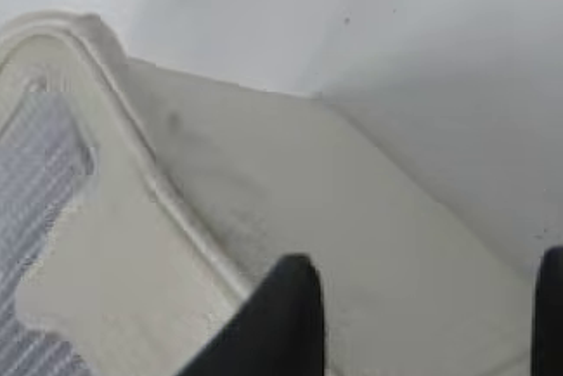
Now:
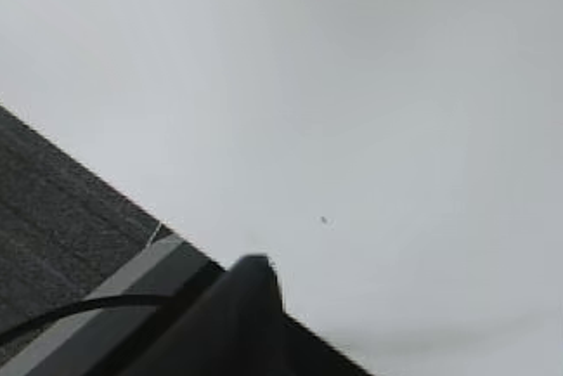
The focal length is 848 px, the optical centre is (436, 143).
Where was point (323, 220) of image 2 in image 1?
out of view
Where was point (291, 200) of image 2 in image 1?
out of view
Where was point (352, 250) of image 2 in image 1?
out of view
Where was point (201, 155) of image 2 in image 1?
out of view
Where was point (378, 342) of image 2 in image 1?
out of view
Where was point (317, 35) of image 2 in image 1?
out of view
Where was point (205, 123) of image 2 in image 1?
out of view
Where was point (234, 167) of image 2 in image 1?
out of view
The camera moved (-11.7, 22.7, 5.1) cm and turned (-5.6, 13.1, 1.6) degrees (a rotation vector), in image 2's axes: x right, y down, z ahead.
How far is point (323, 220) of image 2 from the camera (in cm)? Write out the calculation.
Same point in image 1: out of view, so can't triangulate
Depth by eye: about 30.3 cm
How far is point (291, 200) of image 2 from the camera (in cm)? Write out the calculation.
Same point in image 1: out of view, so can't triangulate
Depth by eye: about 30.5 cm
